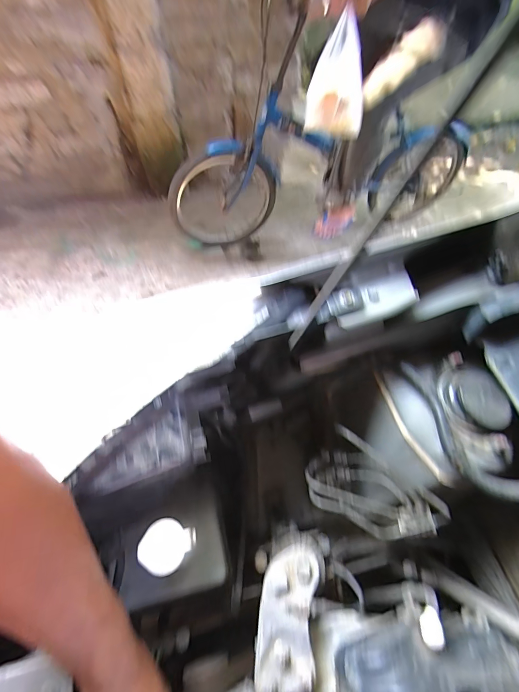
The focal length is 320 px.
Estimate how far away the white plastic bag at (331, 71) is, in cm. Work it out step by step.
Edge pixels: (349, 3), (335, 138)
Physical size ≈ 37.2 cm
Apparent size = sqrt((349 - 335)^2 + (138 - 3)^2) = 136 px
Depth = focal length * physical size / apparent size = 320 * 37.2 / 136 = 87.5 cm
